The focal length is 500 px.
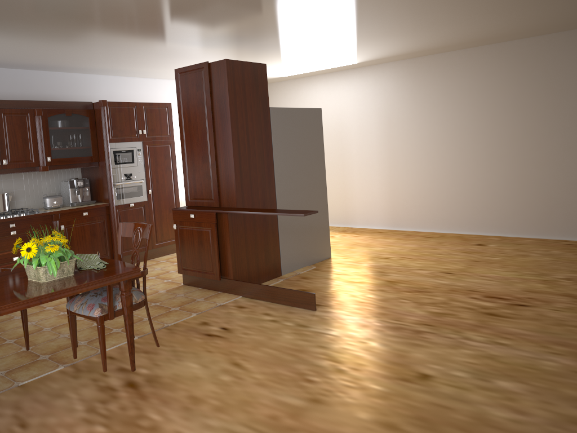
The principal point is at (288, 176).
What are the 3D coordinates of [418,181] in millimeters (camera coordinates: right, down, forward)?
(1855, 74, 7114)

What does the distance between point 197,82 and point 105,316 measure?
273 centimetres

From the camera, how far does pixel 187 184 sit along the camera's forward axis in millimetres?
5099

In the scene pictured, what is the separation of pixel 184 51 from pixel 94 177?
1.98 m

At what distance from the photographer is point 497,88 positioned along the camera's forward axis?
6.32 meters

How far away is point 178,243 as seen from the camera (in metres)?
5.02

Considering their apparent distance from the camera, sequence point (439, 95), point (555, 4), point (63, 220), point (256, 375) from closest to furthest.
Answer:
point (256, 375)
point (555, 4)
point (63, 220)
point (439, 95)

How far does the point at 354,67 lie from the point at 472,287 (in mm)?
4096

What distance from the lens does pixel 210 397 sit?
276 cm

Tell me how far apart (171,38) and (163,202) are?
2.54 meters

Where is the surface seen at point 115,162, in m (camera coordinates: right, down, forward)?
(-2.10, -0.17, 6.07)

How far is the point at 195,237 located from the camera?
4.83 m

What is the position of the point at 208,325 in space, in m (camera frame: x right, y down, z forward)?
(-0.63, 1.17, 3.90)

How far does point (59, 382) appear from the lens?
3080 millimetres

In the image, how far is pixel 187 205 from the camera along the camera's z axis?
5126 millimetres

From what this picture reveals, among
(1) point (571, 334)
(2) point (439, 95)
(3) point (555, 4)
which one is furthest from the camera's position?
(2) point (439, 95)

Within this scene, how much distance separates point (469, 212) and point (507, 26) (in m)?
2.50

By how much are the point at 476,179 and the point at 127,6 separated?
16.0 ft

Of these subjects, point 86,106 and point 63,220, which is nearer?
point 63,220

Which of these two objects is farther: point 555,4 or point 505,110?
point 505,110

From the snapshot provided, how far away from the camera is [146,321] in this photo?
408 centimetres

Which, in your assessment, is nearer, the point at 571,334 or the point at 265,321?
the point at 571,334

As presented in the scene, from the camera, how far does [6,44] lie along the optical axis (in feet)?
14.8
